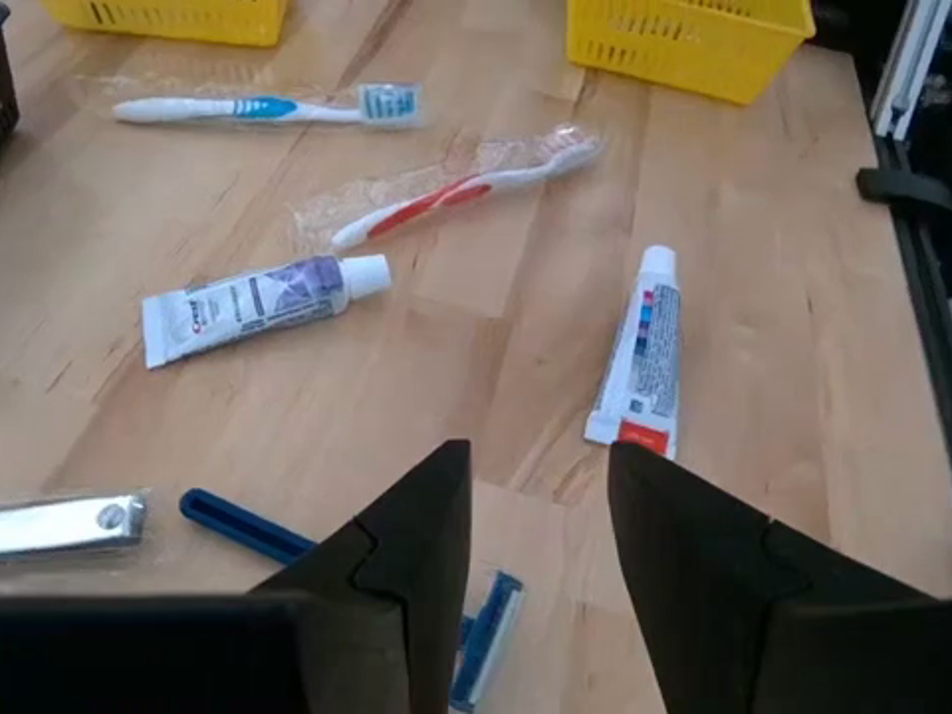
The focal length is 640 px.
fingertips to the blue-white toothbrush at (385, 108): Left: 7 centimeters, up: 7 centimeters and forward: 28 centimeters.
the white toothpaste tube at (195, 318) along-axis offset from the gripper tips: 15 centimeters.
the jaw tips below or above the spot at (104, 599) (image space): Above.
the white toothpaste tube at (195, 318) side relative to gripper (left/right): Left.
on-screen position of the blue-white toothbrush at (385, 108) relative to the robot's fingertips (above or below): Above.
